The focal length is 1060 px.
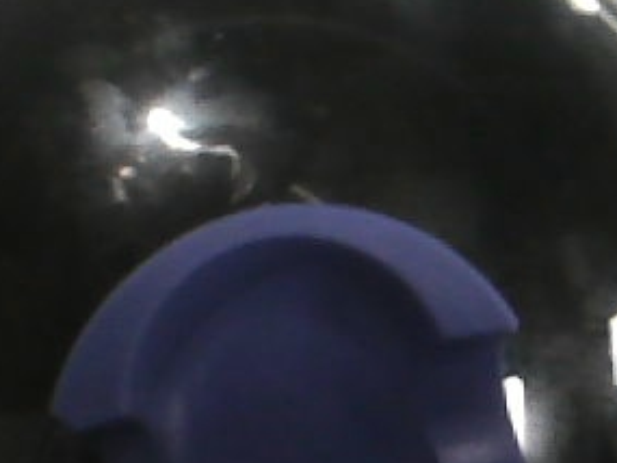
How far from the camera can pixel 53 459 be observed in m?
0.105

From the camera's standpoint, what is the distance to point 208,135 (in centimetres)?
25.1

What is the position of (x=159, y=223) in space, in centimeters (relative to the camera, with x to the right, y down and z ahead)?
(-3.5, -0.2, 25.1)

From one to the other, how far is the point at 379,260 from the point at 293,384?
18 mm

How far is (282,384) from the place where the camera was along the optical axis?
0.127 m

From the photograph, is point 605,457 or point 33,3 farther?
point 33,3

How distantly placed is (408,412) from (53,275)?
137 mm

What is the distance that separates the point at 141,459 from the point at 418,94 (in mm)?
147

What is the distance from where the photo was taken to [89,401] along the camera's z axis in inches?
4.85

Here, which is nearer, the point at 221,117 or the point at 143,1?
the point at 143,1

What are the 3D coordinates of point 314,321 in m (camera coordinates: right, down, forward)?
(0.001, 0.011, 0.126)

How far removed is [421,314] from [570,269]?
5.30 inches

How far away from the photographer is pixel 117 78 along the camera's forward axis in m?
0.241

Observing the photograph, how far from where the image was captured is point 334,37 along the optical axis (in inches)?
9.67

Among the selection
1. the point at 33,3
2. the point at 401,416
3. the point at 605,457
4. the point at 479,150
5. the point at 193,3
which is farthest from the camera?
the point at 479,150

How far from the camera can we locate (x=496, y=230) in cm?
25.5

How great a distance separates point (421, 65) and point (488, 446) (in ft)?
0.449

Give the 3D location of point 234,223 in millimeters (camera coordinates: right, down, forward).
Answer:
(-9, -1, 125)

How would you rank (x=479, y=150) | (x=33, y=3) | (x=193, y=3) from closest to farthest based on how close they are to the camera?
(x=33, y=3) < (x=193, y=3) < (x=479, y=150)

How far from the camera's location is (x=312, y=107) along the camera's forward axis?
0.252m

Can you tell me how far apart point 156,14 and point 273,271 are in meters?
0.121

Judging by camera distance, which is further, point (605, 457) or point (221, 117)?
point (221, 117)

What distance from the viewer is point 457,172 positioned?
25.4 centimetres
